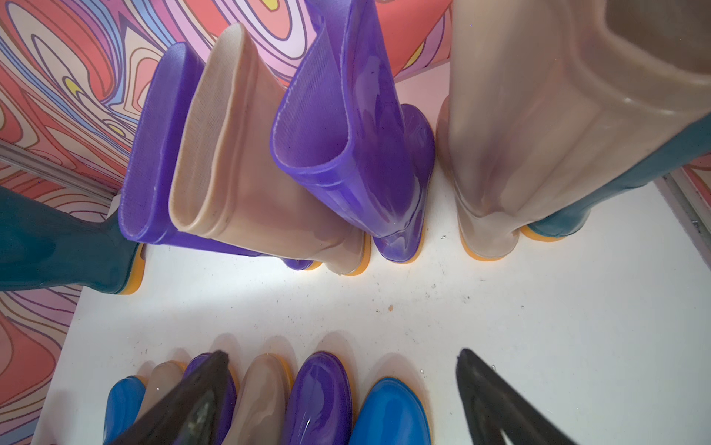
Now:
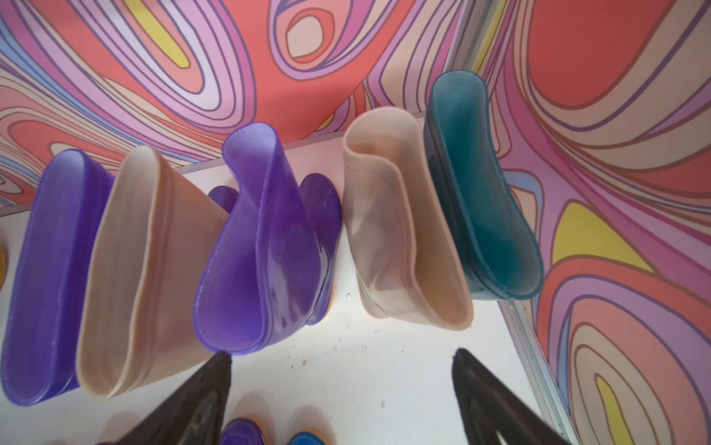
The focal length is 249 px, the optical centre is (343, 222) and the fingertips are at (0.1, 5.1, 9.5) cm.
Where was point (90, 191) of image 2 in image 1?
[187, 80]
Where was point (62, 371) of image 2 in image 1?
[161, 217]
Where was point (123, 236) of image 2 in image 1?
[213, 109]
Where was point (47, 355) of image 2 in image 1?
[149, 196]
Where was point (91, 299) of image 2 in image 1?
[184, 152]
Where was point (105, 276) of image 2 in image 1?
[196, 138]
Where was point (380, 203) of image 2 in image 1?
[516, 38]
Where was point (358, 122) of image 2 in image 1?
out of view
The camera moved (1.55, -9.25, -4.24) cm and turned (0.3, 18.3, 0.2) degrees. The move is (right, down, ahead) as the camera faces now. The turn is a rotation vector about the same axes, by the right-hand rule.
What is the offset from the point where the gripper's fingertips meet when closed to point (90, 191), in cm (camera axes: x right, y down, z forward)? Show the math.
Match in image 1: (187, 80)
Lens distortion: small
Without the rotation = (187, 80) rotated by (-0.3, -18.3, -0.2) degrees = (43, 36)
Disparity in y = 36 − 191 = -155 px
Pixels from centre = 36 − 222 = -186 px
Depth = (focal length × move down − pixels from centre × move ahead) ÷ disparity = (249 × (-9.25) − (-186) × (-4.24)) ÷ (-155) = (-2303.25 − 788.64) ÷ (-155) = -3091.89 ÷ (-155) = 19.9 cm
Right of the camera ≈ -20.2 cm
Down from the camera ≈ -2.3 cm
Offset = (right, down, depth) − fingertips = (-20.2, -2.3, 19.9) − (0.1, 5.1, 9.5) = (-20.3, -7.4, 10.4) cm
Is that point where the fingertips would close? no
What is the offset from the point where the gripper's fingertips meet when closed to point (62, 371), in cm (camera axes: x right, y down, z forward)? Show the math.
Match in image 1: (161, 217)
Lens distortion: small
Without the rotation = (161, 217) rotated by (-0.3, -18.3, -0.2) degrees = (-6, 218)
Disparity in y = 218 − 371 = -153 px
Pixels from centre = 218 − 222 = -4 px
Depth = (focal length × move down − pixels from centre × move ahead) ÷ disparity = (249 × (-9.25) − (-4) × (-4.24)) ÷ (-153) = (-2303.25 − 16.96) ÷ (-153) = -2320.21 ÷ (-153) = 15.2 cm
Right of the camera ≈ -17.1 cm
Down from the camera ≈ 8.5 cm
Offset = (right, down, depth) − fingertips = (-17.1, 8.5, 15.2) − (0.1, 5.1, 9.5) = (-17.2, 3.4, 5.7) cm
Is that point where the fingertips would close? no
